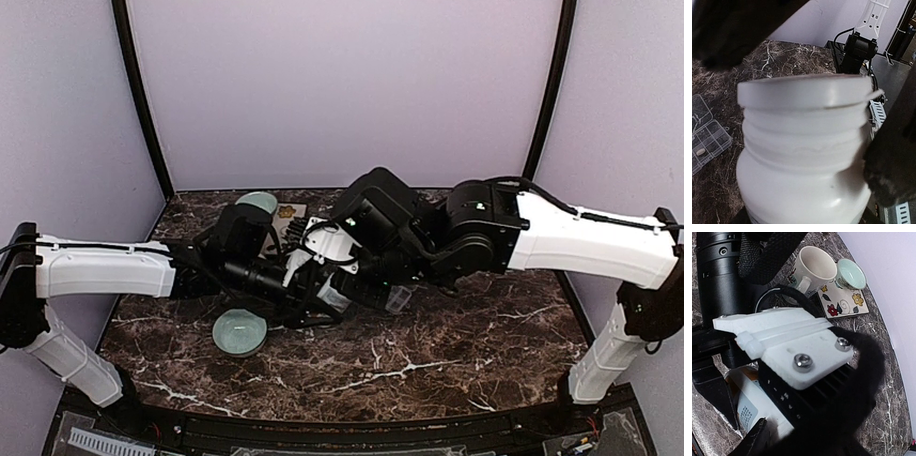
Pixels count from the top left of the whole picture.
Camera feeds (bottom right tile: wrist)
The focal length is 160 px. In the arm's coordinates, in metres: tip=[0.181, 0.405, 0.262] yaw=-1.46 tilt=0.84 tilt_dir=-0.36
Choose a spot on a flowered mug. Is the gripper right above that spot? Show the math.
Flowered mug: pixel (812, 265)
Where the gripper would land: (746, 398)
Error right in the picture ≈ 0.106 m
Error up in the picture ≈ 0.294 m
Picture right, in the arm's axes = (cos(yaw), sin(yaw)) = (cos(-1.46), sin(-1.46)) = (0.111, -0.994)
Picture up, in the arm's axes = (-sin(yaw), cos(yaw)) = (0.994, 0.111)
Move = error right × picture right + error up × picture up = 0.106 × (0.111, -0.994) + 0.294 × (0.994, 0.111) = (0.304, -0.073) m
New position = tip + move = (0.181, 0.405) + (0.304, -0.073) = (0.485, 0.332) m
Distance to move = √(0.304² + (-0.073)²) = 0.313 m
Lined up (within 0.02 m)? 0.313 ≥ 0.02, so no
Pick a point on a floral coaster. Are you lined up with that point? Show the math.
Floral coaster: pixel (841, 304)
Where the gripper would land: (746, 398)
Error right in the picture ≈ 0.259 m
Error up in the picture ≈ 0.273 m
Picture right, in the arm's axes = (cos(yaw), sin(yaw)) = (cos(-1.46), sin(-1.46)) = (0.111, -0.994)
Picture up, in the arm's axes = (-sin(yaw), cos(yaw)) = (0.994, 0.111)
Move = error right × picture right + error up × picture up = 0.259 × (0.111, -0.994) + 0.273 × (0.994, 0.111) = (0.300, -0.227) m
New position = tip + move = (0.181, 0.405) + (0.300, -0.227) = (0.481, 0.178) m
Distance to move = √(0.300² + (-0.227)²) = 0.376 m
Lined up (within 0.02 m)? 0.376 ≥ 0.02, so no
